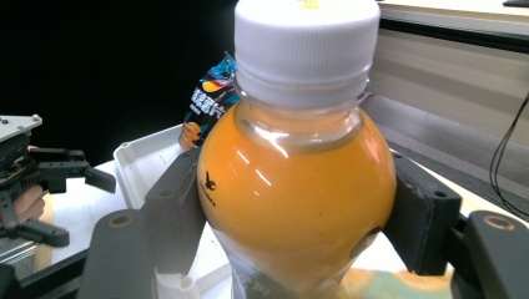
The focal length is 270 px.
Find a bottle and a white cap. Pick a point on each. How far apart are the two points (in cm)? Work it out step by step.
Bottle: pixel (296, 167), depth ~ 6.6 cm
White cap: pixel (306, 40), depth ~ 5.2 cm
Gap in the image plane ~ 2.5 cm
Depth gap = 6.6 - 5.2 = 1.4 cm
Distance = sqrt(gap in the image plane**2 + depth gap**2) = sqrt(2.5**2 + 1.4**2) = 2.9 cm
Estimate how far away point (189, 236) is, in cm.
8.1
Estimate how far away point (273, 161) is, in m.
0.067
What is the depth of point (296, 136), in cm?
6.5
